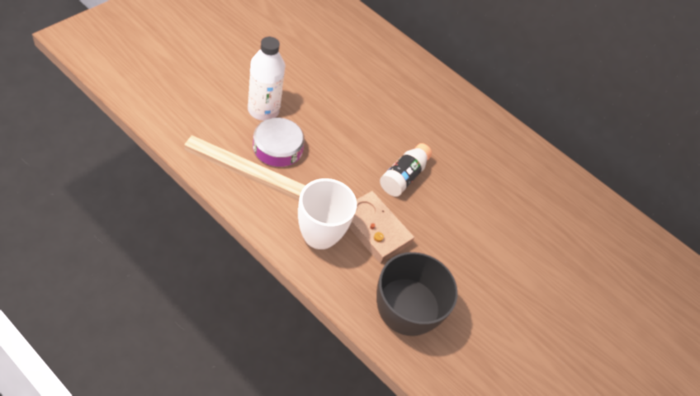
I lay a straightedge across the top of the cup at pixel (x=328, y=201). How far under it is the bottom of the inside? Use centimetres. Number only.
9
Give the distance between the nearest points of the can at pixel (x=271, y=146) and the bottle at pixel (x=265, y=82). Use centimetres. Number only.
2
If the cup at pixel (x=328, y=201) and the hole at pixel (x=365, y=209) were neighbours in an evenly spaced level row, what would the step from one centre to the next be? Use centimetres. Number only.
8
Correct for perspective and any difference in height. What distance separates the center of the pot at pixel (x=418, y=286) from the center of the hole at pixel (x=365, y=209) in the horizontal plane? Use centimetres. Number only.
17
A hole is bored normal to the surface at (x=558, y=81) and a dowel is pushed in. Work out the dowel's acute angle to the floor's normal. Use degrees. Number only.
90
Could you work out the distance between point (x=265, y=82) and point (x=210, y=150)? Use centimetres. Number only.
14
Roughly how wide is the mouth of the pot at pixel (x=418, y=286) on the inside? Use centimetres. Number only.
11
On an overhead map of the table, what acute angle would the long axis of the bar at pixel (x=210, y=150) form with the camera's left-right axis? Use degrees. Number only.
23
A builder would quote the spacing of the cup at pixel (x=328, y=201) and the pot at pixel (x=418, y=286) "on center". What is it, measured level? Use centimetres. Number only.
18
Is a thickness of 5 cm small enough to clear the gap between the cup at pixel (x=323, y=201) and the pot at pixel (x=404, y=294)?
yes
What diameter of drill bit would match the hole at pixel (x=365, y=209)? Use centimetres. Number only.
3
